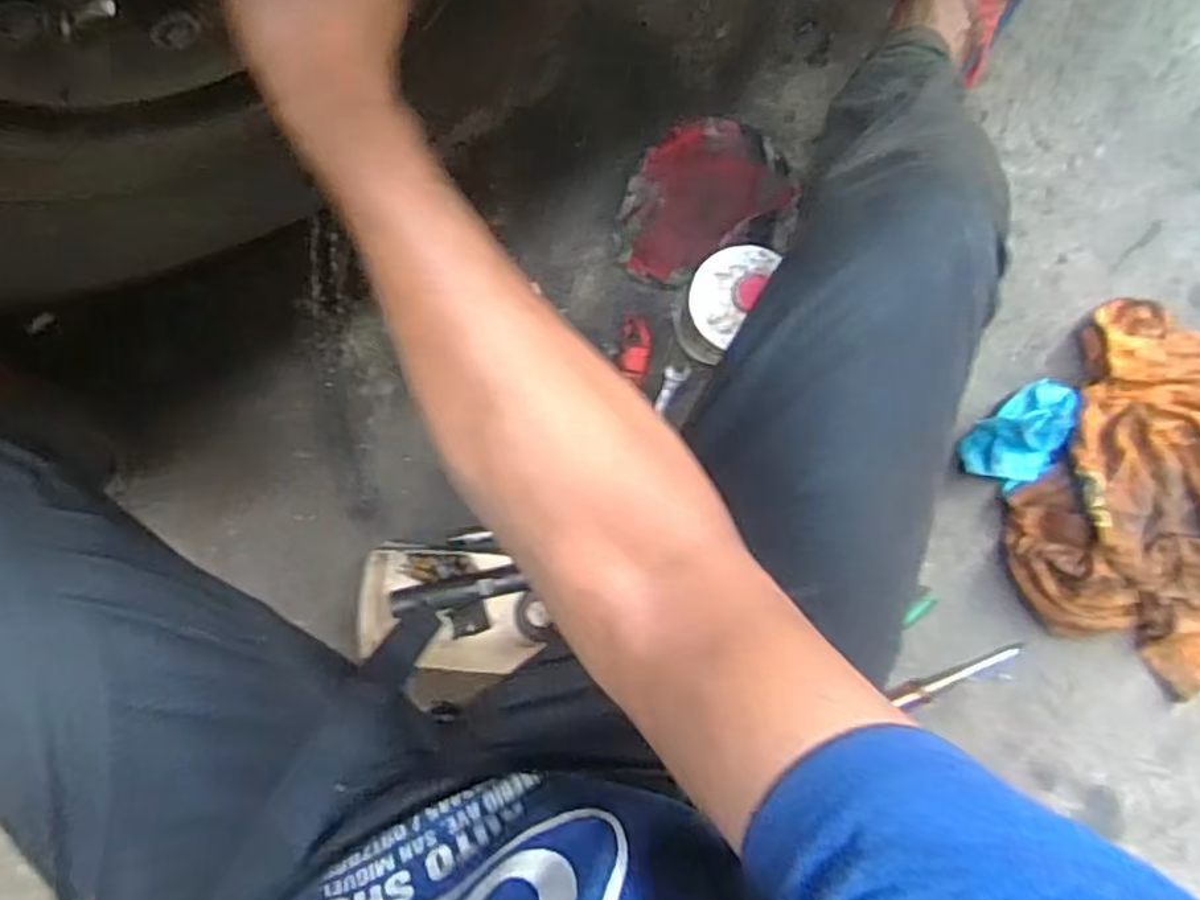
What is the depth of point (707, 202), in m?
0.796
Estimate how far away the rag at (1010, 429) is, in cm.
75.2
